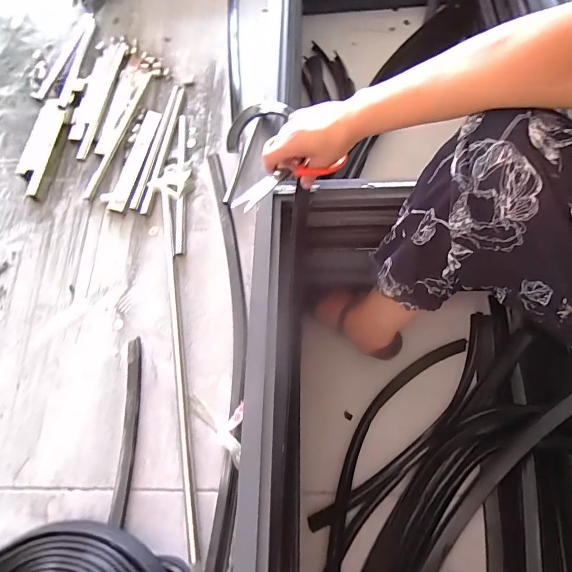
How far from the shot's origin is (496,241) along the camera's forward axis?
354 millimetres

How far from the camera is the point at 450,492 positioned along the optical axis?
2.148ft

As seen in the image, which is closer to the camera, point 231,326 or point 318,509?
point 318,509

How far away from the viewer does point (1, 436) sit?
74.3 centimetres

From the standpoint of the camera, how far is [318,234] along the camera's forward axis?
66.4 cm

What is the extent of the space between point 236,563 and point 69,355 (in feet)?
1.931

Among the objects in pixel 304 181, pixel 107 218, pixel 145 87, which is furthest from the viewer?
pixel 145 87

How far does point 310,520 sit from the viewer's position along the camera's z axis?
2.088 feet

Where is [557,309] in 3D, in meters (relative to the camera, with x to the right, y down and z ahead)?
(0.270, 0.023, 0.360)

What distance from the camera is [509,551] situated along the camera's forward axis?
2.054 feet

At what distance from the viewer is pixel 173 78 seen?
111.4 centimetres

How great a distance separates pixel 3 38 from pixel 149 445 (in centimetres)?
143.4

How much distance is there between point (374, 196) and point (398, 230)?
4.64 inches

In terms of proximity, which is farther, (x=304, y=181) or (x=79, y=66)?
(x=79, y=66)

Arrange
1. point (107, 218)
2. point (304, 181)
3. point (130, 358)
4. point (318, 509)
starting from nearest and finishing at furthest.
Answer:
point (304, 181)
point (318, 509)
point (130, 358)
point (107, 218)

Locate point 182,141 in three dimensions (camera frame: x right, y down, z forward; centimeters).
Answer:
(-28.8, -40.0, 101.2)

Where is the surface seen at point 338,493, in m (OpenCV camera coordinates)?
(0.096, 0.381, 0.667)

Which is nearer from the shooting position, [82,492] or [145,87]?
[82,492]

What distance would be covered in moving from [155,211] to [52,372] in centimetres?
43.7

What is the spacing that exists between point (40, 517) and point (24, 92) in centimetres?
117.5

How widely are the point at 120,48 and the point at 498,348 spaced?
136.9cm

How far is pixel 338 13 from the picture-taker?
1.186 metres

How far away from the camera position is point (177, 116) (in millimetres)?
1045
